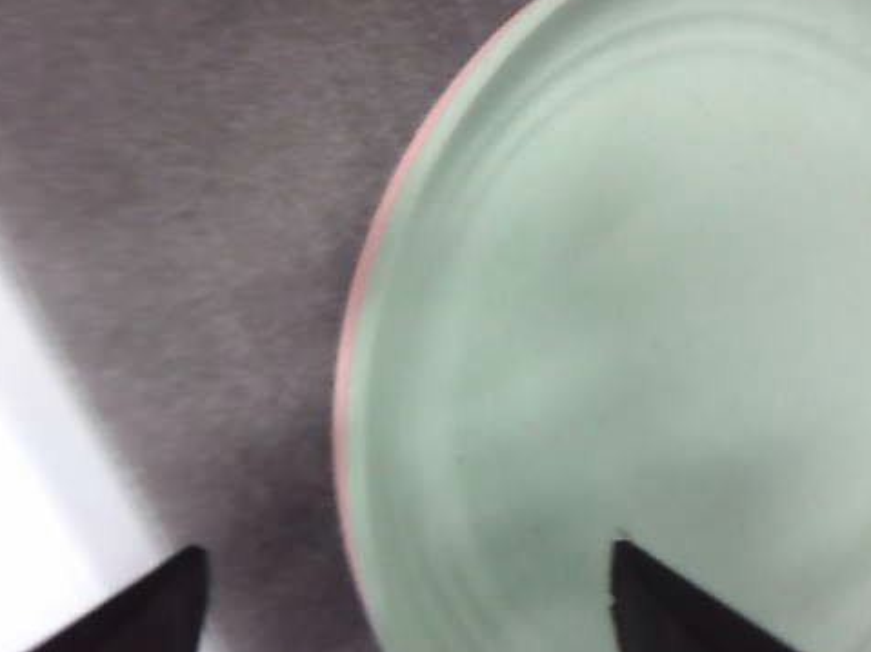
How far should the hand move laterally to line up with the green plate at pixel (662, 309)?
6.1 centimetres to the right
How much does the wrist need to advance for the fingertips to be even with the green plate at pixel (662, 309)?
8.7 centimetres
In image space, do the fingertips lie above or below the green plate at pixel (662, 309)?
below
